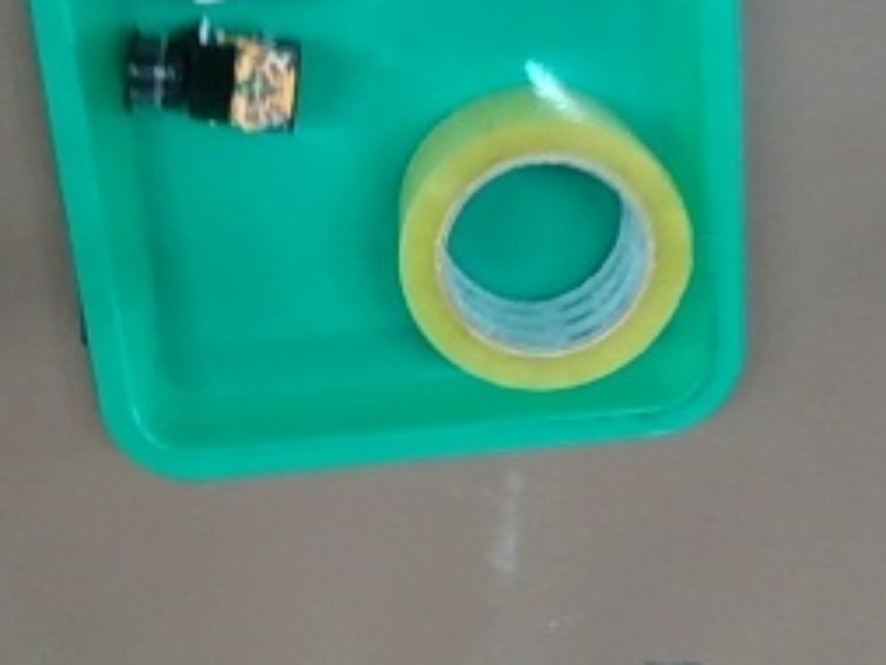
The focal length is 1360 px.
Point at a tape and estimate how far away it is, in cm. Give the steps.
Location: (558, 341)
Edges: (546, 89), (546, 386)
Apparent span = 386 − 89 = 297 px
True span ≈ 11.6 cm
Depth = focal length × true span / apparent span = 1360 × 11.6 / 297 = 53.1 cm
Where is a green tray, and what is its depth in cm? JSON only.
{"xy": [257, 344], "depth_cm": 58.0}
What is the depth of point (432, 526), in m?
0.608
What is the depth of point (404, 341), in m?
0.579
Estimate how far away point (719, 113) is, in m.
0.521
